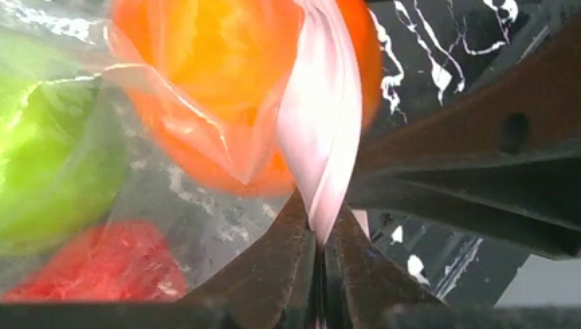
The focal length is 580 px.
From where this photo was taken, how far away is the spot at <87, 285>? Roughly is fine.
23 cm from the camera.
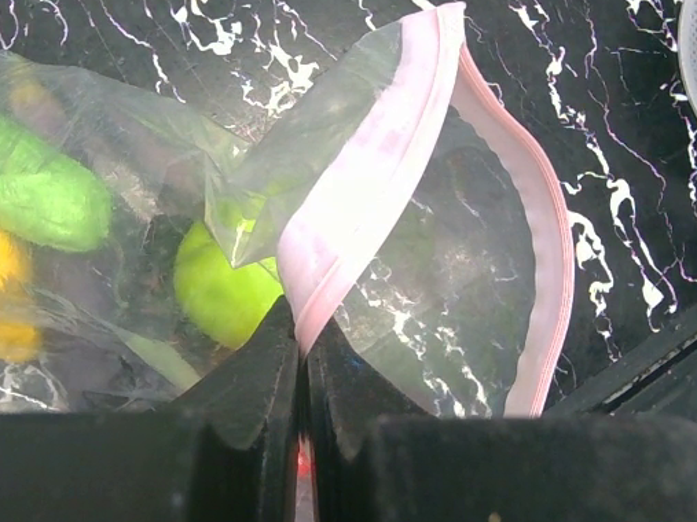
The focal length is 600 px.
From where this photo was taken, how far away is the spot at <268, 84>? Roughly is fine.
36 cm from the camera.
